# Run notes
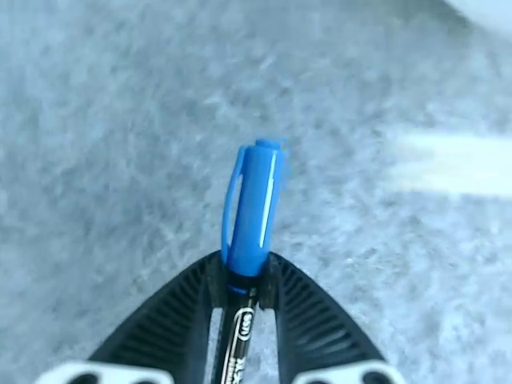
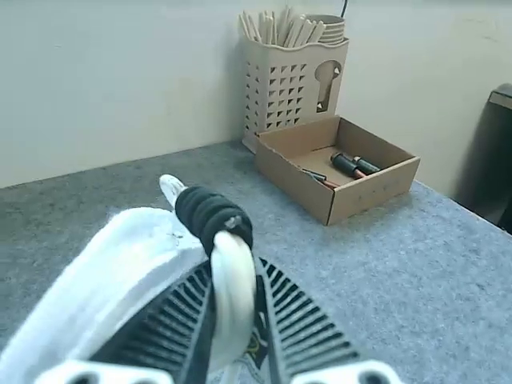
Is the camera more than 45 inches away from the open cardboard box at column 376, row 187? nope
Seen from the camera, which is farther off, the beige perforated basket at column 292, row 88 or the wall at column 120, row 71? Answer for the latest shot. the beige perforated basket
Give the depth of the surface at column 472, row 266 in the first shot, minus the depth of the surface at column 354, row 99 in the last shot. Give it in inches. -21.2 inches
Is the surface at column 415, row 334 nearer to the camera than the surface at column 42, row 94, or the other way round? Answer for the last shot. the surface at column 415, row 334
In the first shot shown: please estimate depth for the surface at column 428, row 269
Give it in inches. 7.0 inches
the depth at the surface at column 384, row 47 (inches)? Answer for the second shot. 27.3 inches
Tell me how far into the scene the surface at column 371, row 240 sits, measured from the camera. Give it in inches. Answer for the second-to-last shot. 6.7 inches
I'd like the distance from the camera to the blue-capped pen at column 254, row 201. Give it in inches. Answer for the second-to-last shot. 4.6 inches
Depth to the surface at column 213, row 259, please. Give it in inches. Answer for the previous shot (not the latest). 4.7 inches
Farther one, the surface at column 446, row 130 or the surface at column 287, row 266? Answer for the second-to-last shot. the surface at column 446, row 130
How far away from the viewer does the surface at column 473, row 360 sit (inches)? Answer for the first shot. 7.1 inches
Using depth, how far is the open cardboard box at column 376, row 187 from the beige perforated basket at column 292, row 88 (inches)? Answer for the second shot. 8.1 inches
